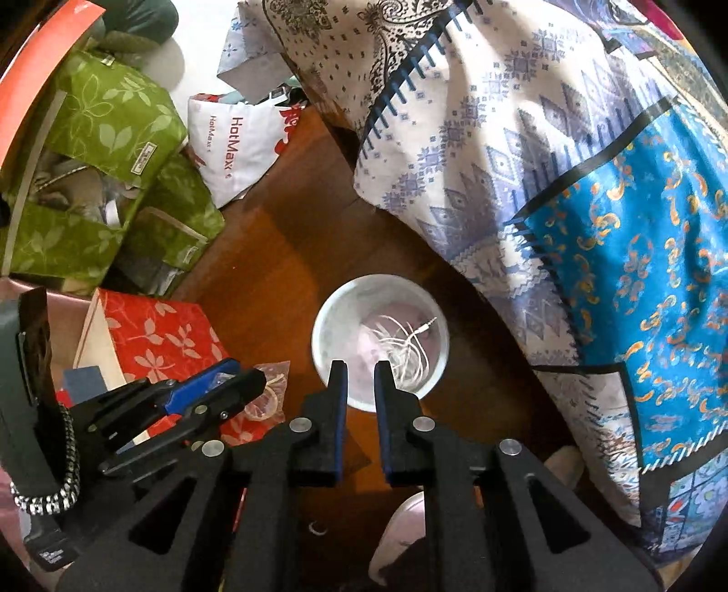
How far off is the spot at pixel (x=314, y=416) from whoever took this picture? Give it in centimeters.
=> about 8.6 centimeters
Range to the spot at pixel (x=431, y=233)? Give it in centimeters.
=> about 20.3 centimeters
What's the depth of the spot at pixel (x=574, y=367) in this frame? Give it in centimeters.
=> about 14.9 centimeters
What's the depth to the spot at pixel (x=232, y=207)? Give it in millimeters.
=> about 710 millimeters
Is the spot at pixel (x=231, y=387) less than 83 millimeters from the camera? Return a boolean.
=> false
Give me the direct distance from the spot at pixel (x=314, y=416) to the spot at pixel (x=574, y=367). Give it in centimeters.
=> about 18.0 centimeters
